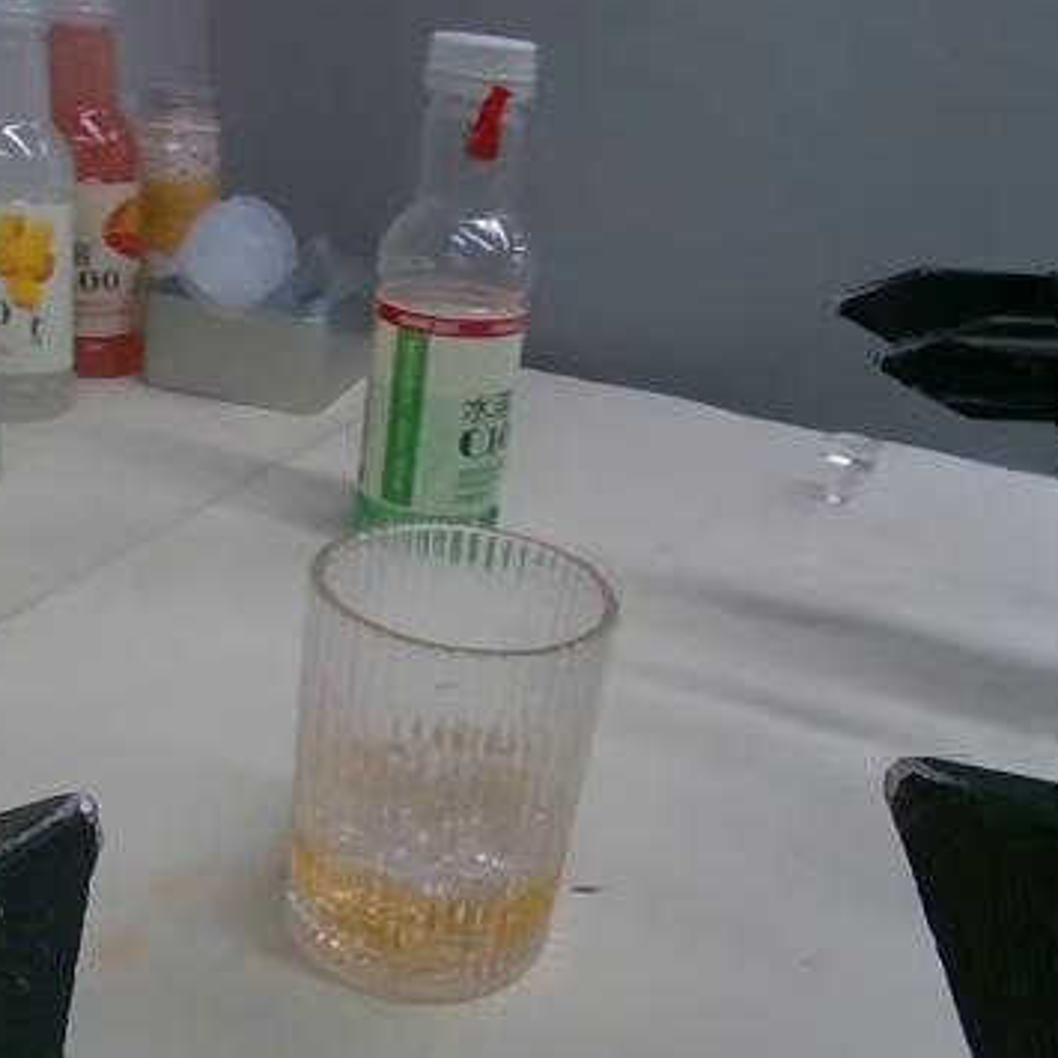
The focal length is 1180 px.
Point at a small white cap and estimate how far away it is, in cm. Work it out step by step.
Pixel: (463, 61)
Endpoints: (427, 61), (534, 70)
Apparent size = sqrt((534 - 427)**2 + (70 - 61)**2) = 107 px
Physical size ~ 3.9 cm
Depth = focal length * physical size / apparent size = 1180 * 3.9 / 107 = 43.0 cm
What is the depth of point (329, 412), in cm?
64.8
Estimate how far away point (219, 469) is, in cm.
55.9
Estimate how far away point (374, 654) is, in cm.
24.0
